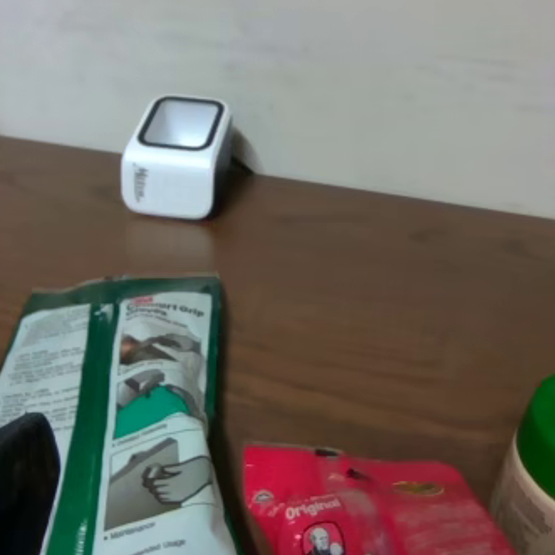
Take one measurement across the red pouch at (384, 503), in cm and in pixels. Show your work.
Physical size ~ 10.3 cm
Opposite edges: (247, 503), (478, 503)
Apparent size = 478 - 247 = 231 px
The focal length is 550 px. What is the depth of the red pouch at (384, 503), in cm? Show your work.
Depth = focal length * physical size / apparent size = 550 * 10.3 / 231 = 24.5 cm
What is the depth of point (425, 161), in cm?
59.6
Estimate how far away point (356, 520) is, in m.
0.23
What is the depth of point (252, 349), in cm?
37.1
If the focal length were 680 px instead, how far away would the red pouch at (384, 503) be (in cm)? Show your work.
Depth = focal length * physical size / apparent size = 680 * 10.3 / 231 = 30.3 cm
